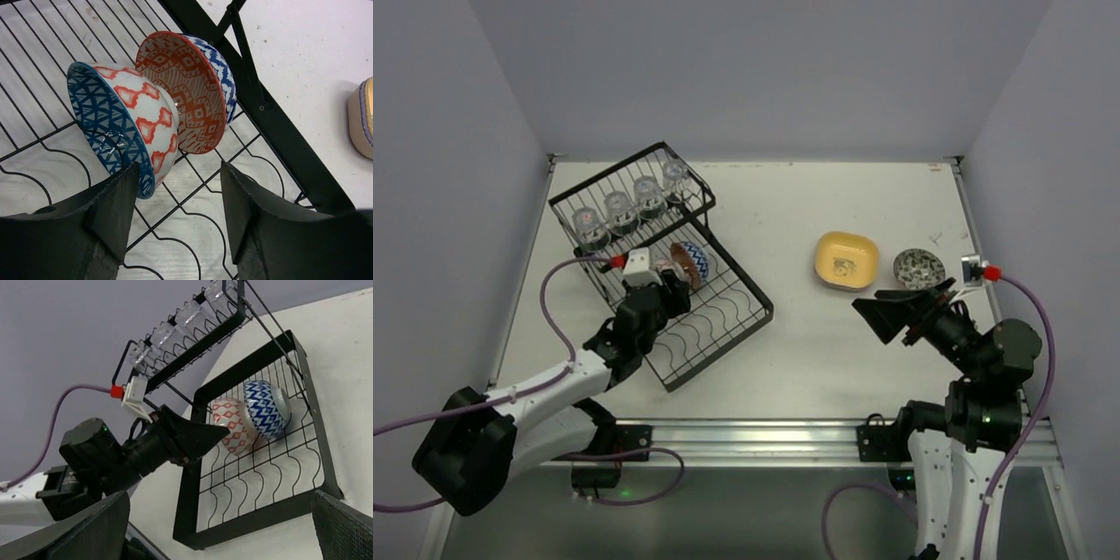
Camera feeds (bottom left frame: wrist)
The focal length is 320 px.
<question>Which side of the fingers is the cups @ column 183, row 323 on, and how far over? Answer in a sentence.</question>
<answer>My estimate is 2.5 inches left.</answer>
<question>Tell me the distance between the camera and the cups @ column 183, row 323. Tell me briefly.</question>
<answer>20.7 inches.</answer>
